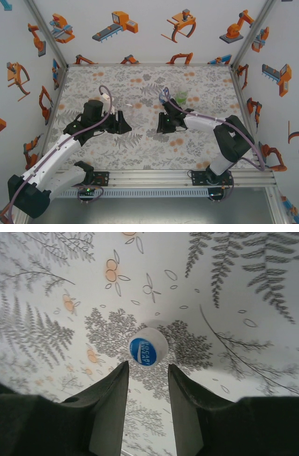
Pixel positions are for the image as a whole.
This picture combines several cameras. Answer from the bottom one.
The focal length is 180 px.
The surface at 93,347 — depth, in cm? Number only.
19.0
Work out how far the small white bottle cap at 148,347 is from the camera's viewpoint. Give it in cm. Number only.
13.4
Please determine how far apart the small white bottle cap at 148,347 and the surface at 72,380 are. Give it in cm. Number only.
15.4
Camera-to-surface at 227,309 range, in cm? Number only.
11.8
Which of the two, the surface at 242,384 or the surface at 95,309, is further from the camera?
surface at 95,309
